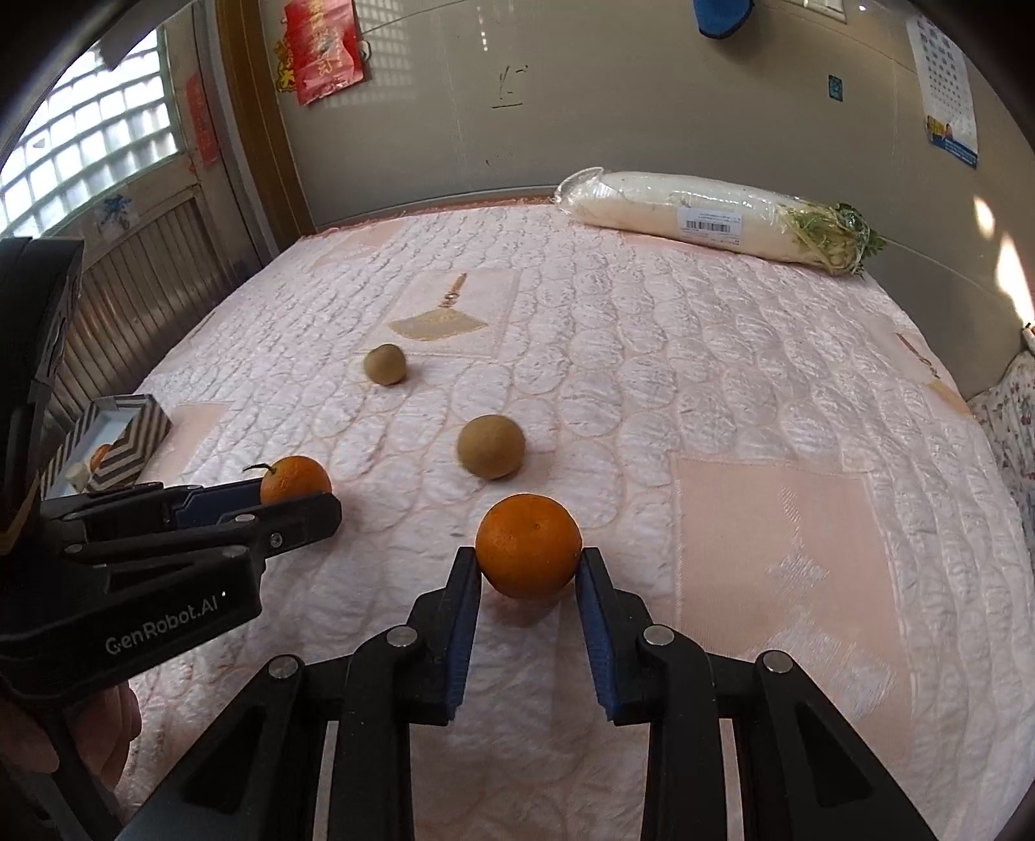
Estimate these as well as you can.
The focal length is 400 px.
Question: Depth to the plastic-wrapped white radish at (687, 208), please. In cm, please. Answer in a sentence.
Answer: Seen from the camera, the plastic-wrapped white radish at (687, 208) lies at a depth of 28.5 centimeters.

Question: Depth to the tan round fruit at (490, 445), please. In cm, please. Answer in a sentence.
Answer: Seen from the camera, the tan round fruit at (490, 445) lies at a depth of 15.5 centimeters.

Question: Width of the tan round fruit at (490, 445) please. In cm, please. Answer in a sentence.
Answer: Side to side, the width of the tan round fruit at (490, 445) is about 2.7 centimeters.

